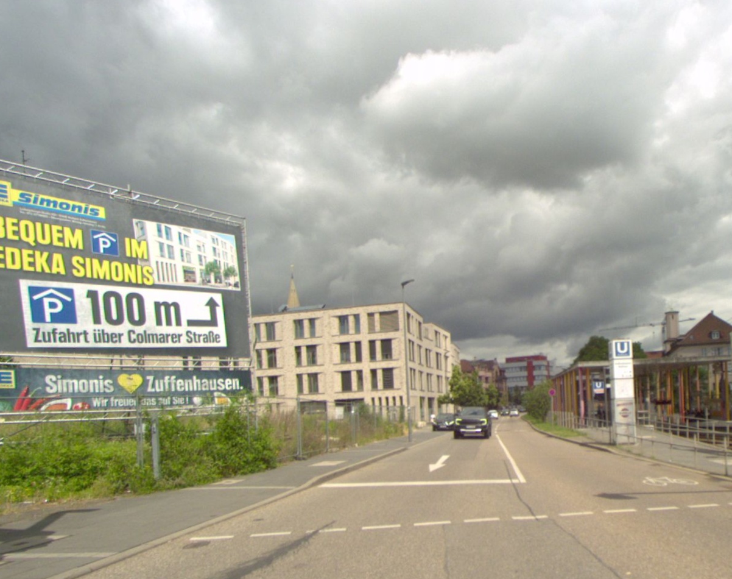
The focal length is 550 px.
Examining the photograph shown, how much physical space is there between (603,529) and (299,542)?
13.4 feet

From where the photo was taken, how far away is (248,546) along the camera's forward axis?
7.26 meters

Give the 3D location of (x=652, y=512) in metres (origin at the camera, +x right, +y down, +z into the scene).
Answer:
(4.43, 3.37, 7.45)

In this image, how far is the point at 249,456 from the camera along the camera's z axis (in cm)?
1450

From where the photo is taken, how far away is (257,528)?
8.45 m

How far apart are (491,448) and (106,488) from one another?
14.4 m

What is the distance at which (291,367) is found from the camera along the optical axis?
235 feet

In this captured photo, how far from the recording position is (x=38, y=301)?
15.4m

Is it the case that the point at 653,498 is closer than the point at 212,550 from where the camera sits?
No

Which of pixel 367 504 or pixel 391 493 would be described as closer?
pixel 367 504

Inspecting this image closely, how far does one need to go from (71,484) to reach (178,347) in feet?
16.7

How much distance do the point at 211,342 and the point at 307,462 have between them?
448cm

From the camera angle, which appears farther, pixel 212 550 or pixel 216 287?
pixel 216 287

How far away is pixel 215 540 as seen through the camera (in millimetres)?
7726

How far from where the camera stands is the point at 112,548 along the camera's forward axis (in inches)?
299

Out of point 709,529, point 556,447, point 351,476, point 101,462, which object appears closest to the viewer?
point 709,529

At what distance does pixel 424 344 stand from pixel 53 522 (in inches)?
2598

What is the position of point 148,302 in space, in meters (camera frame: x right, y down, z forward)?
(-5.45, 0.53, 16.73)

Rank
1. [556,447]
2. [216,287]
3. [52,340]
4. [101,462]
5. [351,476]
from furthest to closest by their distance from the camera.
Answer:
[556,447]
[216,287]
[52,340]
[351,476]
[101,462]

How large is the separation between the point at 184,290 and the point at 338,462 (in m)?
6.48

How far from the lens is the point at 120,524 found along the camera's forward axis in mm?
9258

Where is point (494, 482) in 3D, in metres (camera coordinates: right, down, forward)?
(2.84, 4.24, 11.67)

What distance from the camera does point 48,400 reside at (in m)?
15.0
